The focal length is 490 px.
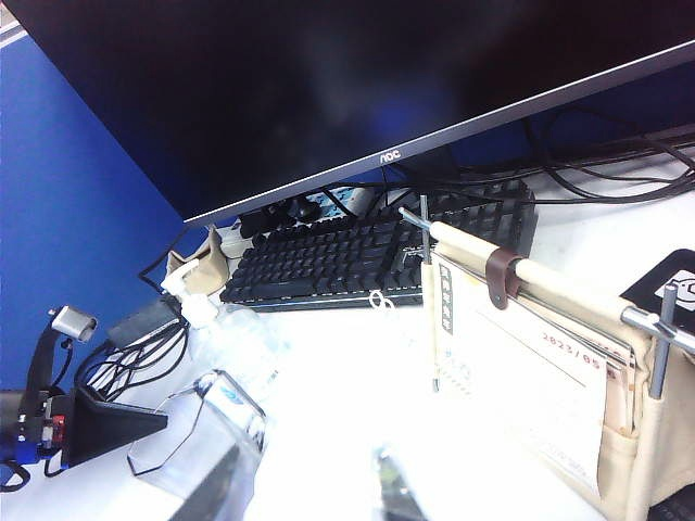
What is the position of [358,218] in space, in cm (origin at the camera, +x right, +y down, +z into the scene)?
(0.7, -5.4, 66.4)

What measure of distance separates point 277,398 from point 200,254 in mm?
428

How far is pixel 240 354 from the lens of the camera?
51.2 cm

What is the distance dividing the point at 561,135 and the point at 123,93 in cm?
51.2

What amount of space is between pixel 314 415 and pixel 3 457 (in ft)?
0.85

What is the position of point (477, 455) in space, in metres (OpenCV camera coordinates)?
(0.095, 0.151, 0.381)

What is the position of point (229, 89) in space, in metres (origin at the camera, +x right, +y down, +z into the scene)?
(-0.129, -0.175, 0.513)

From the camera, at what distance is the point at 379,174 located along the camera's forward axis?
74.3cm

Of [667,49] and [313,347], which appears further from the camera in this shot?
[313,347]

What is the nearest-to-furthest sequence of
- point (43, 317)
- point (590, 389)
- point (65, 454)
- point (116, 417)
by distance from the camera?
point (590, 389) < point (65, 454) < point (116, 417) < point (43, 317)

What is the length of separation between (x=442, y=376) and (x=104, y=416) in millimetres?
287

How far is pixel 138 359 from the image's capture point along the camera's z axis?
0.74 metres

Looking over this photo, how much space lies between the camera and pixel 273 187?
0.59 meters

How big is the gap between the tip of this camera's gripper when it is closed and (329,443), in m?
0.39

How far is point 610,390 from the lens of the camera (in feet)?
0.85

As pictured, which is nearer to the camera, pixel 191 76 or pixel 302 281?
pixel 191 76

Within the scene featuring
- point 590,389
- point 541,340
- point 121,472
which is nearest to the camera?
point 590,389

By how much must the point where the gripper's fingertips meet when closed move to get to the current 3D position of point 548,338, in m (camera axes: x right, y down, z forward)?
(0.121, 0.008, 0.190)

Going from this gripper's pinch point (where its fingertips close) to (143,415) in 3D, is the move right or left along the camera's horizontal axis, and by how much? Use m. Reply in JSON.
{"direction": "left", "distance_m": 0.173}

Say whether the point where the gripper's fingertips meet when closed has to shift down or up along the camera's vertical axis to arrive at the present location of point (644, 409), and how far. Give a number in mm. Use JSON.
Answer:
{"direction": "down", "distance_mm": 38}

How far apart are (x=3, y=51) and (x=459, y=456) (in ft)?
2.70

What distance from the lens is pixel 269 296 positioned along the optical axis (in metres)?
0.65

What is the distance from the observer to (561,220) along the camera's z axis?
53.6cm

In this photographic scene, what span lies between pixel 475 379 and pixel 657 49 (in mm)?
306

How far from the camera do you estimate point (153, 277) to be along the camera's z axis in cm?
89.0

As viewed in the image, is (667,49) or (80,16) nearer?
(667,49)

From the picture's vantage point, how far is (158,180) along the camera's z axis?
24.61 inches
